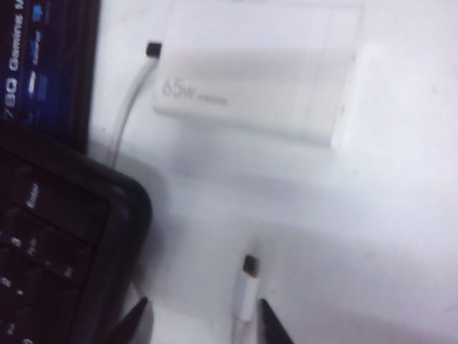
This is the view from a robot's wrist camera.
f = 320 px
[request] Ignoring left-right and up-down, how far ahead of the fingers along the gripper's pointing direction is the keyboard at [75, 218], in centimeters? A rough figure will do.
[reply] 4
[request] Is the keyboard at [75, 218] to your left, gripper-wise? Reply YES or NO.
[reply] YES
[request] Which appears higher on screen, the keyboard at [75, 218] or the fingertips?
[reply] the keyboard at [75, 218]
